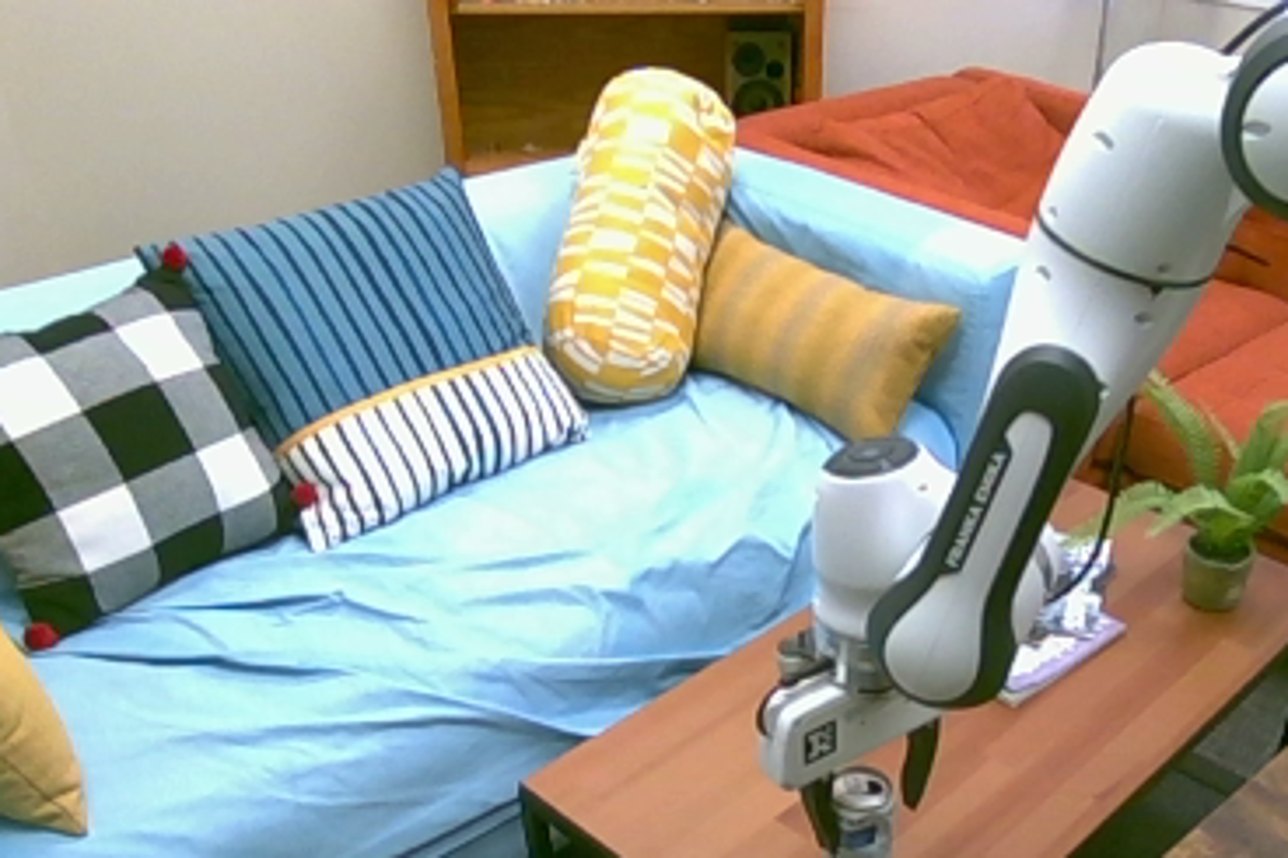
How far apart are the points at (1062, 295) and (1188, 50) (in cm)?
14.1
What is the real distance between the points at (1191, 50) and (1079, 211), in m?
0.098
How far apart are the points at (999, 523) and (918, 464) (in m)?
0.135
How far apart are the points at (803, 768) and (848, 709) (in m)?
0.057
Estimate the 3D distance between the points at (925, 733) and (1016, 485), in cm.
35.8
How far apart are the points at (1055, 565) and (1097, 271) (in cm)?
24.2
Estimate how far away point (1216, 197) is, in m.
0.748
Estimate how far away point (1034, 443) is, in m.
0.808
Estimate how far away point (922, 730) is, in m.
1.129
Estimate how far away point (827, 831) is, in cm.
112.0
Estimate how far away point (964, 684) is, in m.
0.884
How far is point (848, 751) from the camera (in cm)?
107.3
